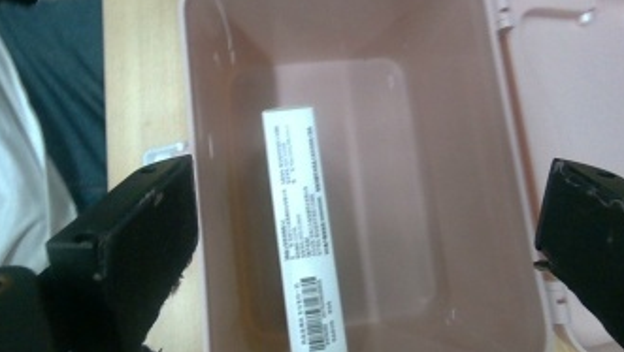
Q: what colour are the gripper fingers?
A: Black
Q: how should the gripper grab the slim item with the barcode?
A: Pinch it across its narrow width
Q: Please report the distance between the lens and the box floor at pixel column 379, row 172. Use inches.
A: Around 12.4 inches.
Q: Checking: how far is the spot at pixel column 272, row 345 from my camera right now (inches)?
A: I'd say 11.1 inches.
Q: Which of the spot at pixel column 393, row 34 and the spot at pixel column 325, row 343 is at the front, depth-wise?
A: The spot at pixel column 325, row 343 is the nearer one.
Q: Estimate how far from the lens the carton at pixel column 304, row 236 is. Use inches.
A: Estimated at 8.6 inches.
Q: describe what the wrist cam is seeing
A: An open plastic container sits on a light wood-look surface, with a long slim printed package lying inside it. Dark gripper fingers show at the left and right edges. Some blue and white fabric is visible on the left.
